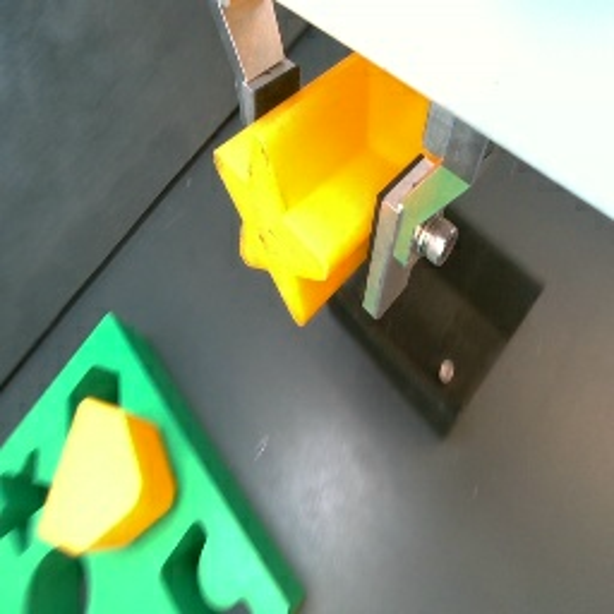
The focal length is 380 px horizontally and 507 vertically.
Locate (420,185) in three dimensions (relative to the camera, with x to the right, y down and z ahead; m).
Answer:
(0.034, -0.026, 0.106)

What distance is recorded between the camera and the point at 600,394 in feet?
0.87

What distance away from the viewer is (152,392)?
0.29 meters

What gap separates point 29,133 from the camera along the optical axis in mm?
353

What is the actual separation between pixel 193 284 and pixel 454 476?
0.26 m

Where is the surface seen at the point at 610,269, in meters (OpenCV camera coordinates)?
(0.241, -0.023, 0.288)

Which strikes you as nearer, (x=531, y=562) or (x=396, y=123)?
(x=396, y=123)

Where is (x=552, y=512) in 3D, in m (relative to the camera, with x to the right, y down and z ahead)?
(0.172, 0.103, 0.252)

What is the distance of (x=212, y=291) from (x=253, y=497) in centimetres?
14.9

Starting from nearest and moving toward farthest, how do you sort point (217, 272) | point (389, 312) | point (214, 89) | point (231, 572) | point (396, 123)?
point (396, 123), point (231, 572), point (389, 312), point (217, 272), point (214, 89)

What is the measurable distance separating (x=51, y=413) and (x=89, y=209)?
0.16m

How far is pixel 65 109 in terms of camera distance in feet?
1.18

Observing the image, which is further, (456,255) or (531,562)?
(456,255)

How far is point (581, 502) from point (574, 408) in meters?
0.05

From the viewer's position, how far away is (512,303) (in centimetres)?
27.5

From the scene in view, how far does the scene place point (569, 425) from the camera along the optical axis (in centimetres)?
26.5

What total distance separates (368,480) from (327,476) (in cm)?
3.1

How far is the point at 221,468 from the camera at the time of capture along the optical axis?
0.30 m

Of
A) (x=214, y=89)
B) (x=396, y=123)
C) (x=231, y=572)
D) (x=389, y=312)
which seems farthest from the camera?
(x=214, y=89)

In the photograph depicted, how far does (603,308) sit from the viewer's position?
0.923 feet

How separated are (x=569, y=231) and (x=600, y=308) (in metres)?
0.05

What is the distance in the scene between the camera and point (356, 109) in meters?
0.14

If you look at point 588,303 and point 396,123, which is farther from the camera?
point 588,303
